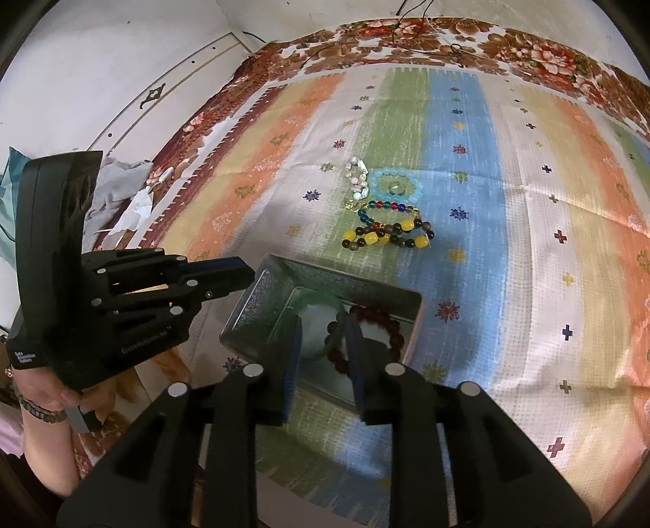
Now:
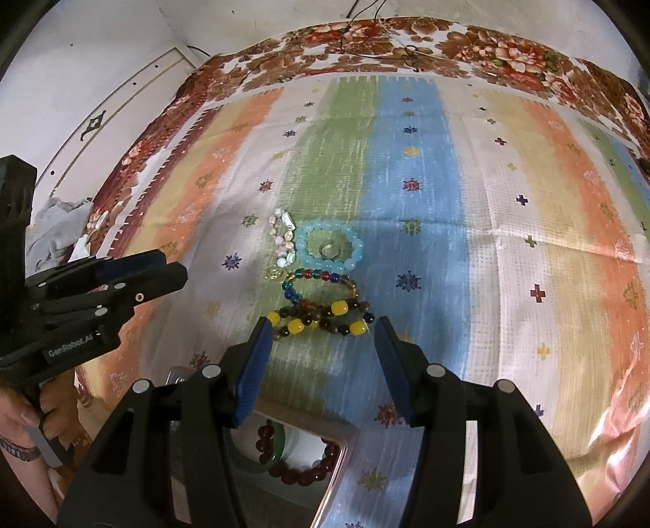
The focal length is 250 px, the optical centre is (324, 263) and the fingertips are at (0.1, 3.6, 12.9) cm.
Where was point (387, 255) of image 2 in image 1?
[442, 195]
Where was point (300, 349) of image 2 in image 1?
[373, 258]
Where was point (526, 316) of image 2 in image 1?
[552, 250]
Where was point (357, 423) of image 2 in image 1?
[421, 318]
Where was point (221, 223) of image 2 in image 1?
[299, 170]
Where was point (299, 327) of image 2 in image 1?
[374, 239]
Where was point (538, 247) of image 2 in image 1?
[560, 204]
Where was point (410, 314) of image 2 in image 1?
[462, 236]
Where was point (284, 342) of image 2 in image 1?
[359, 253]
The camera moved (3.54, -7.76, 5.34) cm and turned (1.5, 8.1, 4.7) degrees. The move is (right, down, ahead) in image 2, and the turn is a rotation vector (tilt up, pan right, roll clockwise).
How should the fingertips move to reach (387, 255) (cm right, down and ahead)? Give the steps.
Same point in image 1: (442, 195)
Lens distortion: too large to triangulate
Estimated depth ≈ 23.4 cm
Right of the camera = (x − centre x) × depth / focal length = (387 − 324) × 23.4 / 250 = 5.9 cm
Down from the camera = (y − centre y) × depth / focal length = (255 − 263) × 23.4 / 250 = -0.7 cm
Offset = (right, down, depth) − fingertips = (5.9, -0.7, 23.4) − (0.1, 3.6, 12.9) = (5.8, -4.3, 10.5) cm
Would closing now pinch that exact spot? no
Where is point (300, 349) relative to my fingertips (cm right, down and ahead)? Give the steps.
Same point in image 1: (373, 258)
Lens distortion: small
With the camera's turn undone = (373, 258) rotated by (-1.5, -8.1, -4.7) degrees = (337, 262)
Parallax in y = 262 − 349 = -87 px
Pixels from centre = 262 − 263 = -1 px
Depth = (focal length × move down − pixels from centre × move ahead) / parallax = (250 × (-7.76) − (-1) × 5.34) / (-87) = (-1940 − (-5.34)) / (-87) = -1934.66 / (-87) = 22.2 cm
Right of the camera ≈ -2.3 cm
Down from the camera ≈ 8.0 cm
Offset = (right, down, depth) − fingertips = (-2.3, 8.0, 22.2) − (0.1, 3.6, 12.9) = (-2.4, 4.4, 9.3) cm
Would closing now pinch that exact spot? no
